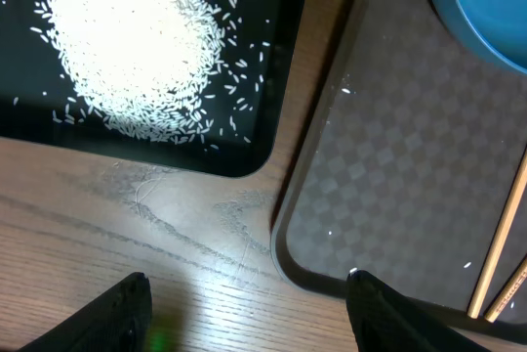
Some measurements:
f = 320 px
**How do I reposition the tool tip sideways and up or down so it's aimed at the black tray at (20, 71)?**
Correction is 0.157 m left and 0.042 m up.

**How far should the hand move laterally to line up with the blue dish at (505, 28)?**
It's 0.194 m right.

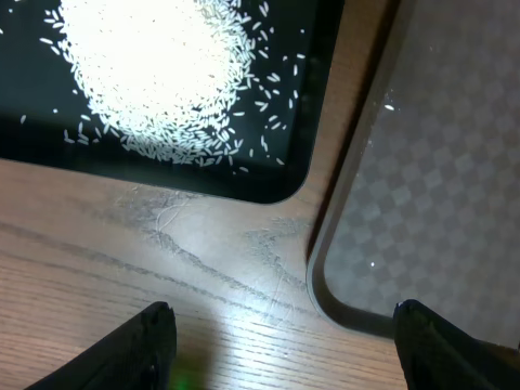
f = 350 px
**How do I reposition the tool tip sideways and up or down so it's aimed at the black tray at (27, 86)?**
Correction is 0.159 m left and 0.038 m up.

